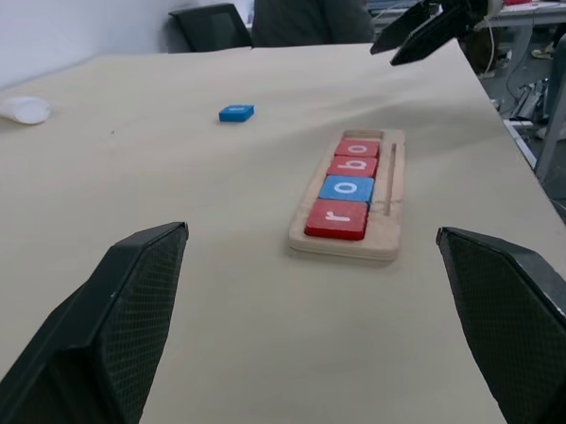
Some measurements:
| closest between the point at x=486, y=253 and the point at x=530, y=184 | point at x=486, y=253 |
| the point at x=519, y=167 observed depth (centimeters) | 25 |
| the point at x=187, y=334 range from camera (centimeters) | 14 |
